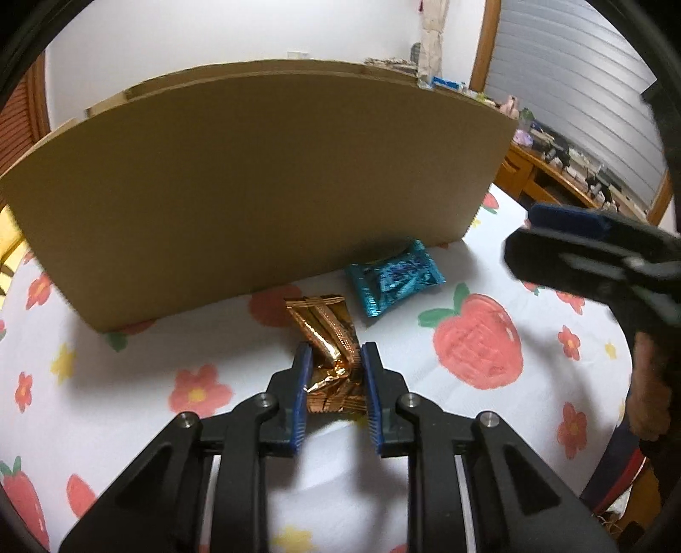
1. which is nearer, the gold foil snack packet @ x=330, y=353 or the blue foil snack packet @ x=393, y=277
The gold foil snack packet.
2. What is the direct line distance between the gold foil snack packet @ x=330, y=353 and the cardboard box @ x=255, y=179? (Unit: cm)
Around 8.2 centimeters.
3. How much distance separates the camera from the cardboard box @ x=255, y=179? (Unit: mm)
Around 100 millimeters.
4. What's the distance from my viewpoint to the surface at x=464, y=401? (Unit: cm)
Around 12.8 centimeters.
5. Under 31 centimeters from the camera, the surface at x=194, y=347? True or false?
True.
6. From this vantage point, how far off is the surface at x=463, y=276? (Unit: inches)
Around 7.7 inches.
